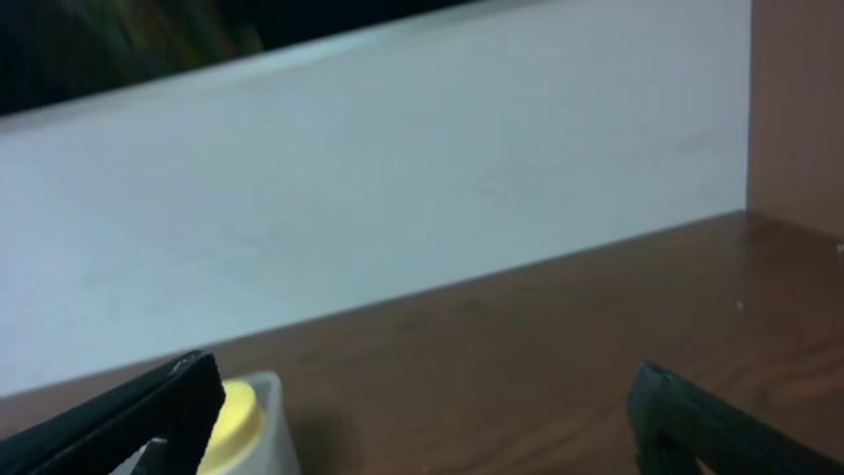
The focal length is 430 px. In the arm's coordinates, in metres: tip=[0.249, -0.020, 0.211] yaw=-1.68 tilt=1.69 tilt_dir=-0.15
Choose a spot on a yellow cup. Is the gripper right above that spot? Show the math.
Yellow cup: pixel (239, 416)
Going straight down, the gripper lands: below the image
Offset right in the image ≈ -0.160 m
Offset up in the image ≈ 0.165 m
Image right, in the arm's axes = (cos(yaw), sin(yaw)) = (cos(-1.68), sin(-1.68)) = (-0.109, -0.994)
Image up, in the arm's axes = (-sin(yaw), cos(yaw)) = (0.994, -0.109)
Move = offset right × image right + offset up × image up = -0.160 × (-0.109, -0.994) + 0.165 × (0.994, -0.109) = (0.181, 0.141) m
Target = tip + move = (0.249, -0.020) + (0.181, 0.141) = (0.430, 0.121) m
Length of the move = √(0.181² + 0.141²) = 0.229 m
Lined up (within 0.02 m)? 0.229 ≥ 0.02, so no
